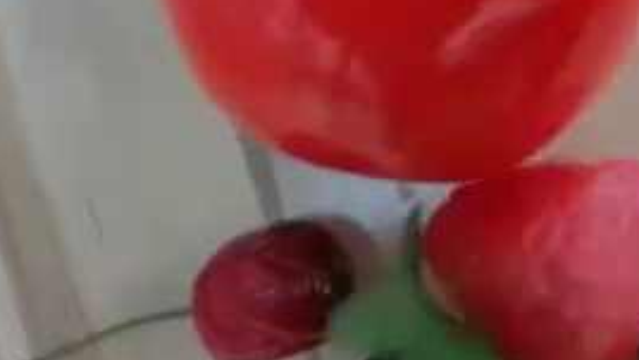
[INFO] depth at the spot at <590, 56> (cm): 7
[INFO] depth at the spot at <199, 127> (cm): 13
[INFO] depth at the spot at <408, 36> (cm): 7
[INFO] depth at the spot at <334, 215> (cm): 12
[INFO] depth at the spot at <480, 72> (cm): 7
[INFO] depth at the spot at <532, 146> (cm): 8
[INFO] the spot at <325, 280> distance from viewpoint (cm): 11
